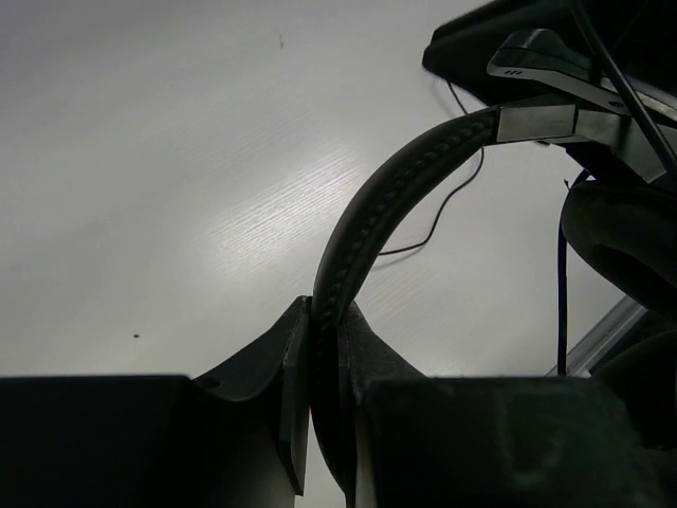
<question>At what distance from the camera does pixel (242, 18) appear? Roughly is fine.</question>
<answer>50 cm</answer>
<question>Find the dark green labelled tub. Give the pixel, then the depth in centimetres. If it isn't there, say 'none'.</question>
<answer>none</answer>
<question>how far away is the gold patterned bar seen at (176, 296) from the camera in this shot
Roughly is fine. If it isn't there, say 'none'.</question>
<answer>none</answer>
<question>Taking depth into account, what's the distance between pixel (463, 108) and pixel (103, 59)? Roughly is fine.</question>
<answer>43 cm</answer>
